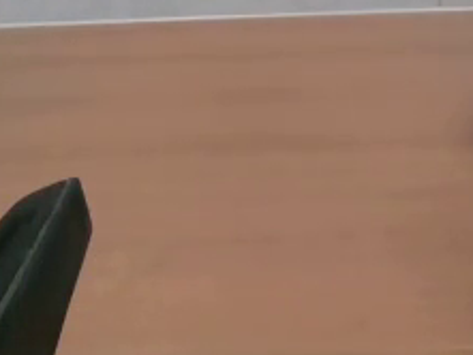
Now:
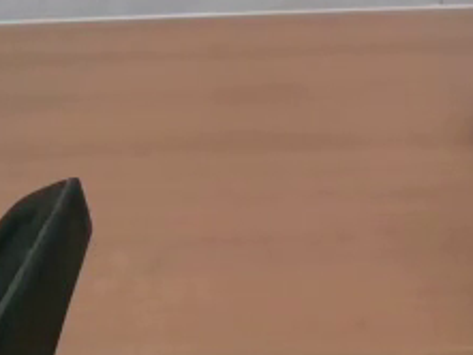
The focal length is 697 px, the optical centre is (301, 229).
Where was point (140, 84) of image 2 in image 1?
[140, 86]
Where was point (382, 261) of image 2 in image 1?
[381, 262]
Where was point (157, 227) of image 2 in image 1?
[157, 228]
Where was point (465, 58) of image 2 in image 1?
[464, 60]
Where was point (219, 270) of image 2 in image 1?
[219, 271]
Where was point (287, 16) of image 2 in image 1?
[287, 18]
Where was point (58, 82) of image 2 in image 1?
[59, 84]
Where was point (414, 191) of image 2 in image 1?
[413, 192]
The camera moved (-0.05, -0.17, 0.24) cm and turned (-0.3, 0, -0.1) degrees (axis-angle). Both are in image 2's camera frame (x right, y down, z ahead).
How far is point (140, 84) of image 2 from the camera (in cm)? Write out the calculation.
Match in image 1: (140, 86)
Lens distortion: small
With the camera's turn undone = (140, 86) rotated by (0.3, 0, 0.1) degrees = (140, 82)
Shift in y = 82 − 84 = -2 px, too small to triangulate
Depth ≈ 74.7 cm
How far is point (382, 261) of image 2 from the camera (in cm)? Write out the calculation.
Match in image 1: (381, 262)
Lens distortion: small
With the camera's turn undone = (381, 262) rotated by (0.3, 0, 0.1) degrees = (381, 258)
Shift in y = 258 − 261 = -3 px, too small to triangulate
Depth ≈ 49.6 cm
